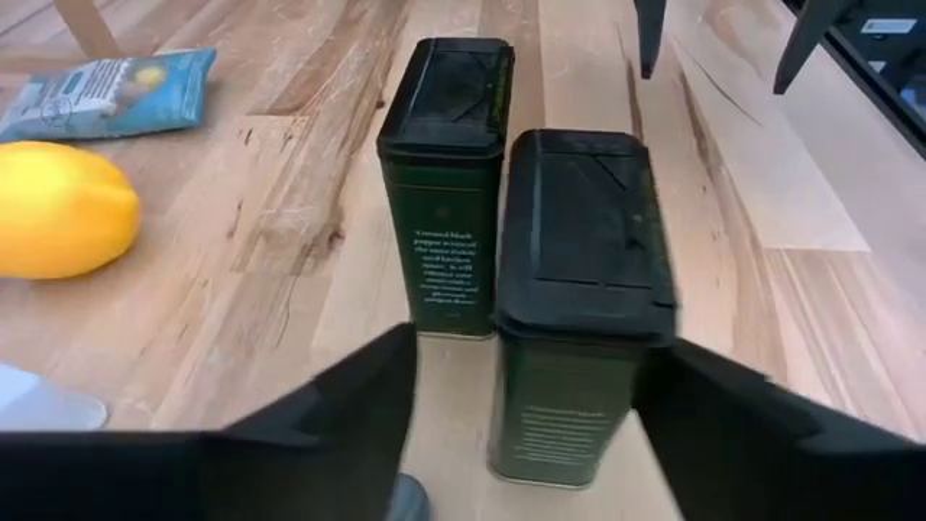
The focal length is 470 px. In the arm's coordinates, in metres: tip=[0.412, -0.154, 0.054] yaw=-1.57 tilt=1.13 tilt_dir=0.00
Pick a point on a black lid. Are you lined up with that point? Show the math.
Black lid: pixel (583, 272)
Where the gripper would land, going straight down: (510, 348)
Error right in the image ≈ 0.010 m
Error up in the image ≈ -0.006 m (measured parallel to the ground, though from here the point appears above the landing spot)
Image right, in the arm's axes = (cos(yaw), sin(yaw)) = (cos(-1.57), sin(-1.57)) = (0.001, -1.000)
Image up, in the arm's axes = (-sin(yaw), cos(yaw)) = (1.000, 0.001)
Move = error right × image right + error up × image up = 0.010 × (0.001, -1.000) + (-0.006) × (1.000, 0.001) = (-0.006, -0.010) m
Target = tip + move = (0.412, -0.154) + (-0.006, -0.010) = (0.406, -0.164) m
Length of the move = √((-0.006)² + (-0.010)²) = 0.012 m
Lined up (within 0.02 m)? 0.012 < 0.02, so yes
